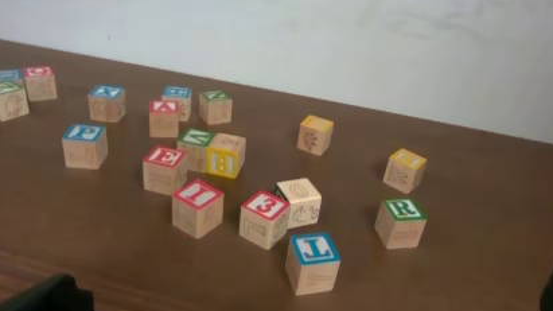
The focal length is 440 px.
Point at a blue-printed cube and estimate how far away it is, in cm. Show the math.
Position in the image: (86, 142)
Opposite edges: (84, 124), (84, 167)
Span in pixels = 167 - 124 = 43 px
Actual span ≈ 4.1 cm
Depth = focal length · actual span / span in pixels = 440 · 4.1 / 43 = 42.0 cm
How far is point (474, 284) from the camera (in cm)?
35.1
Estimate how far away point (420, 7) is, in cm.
55.3
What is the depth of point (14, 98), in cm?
46.4
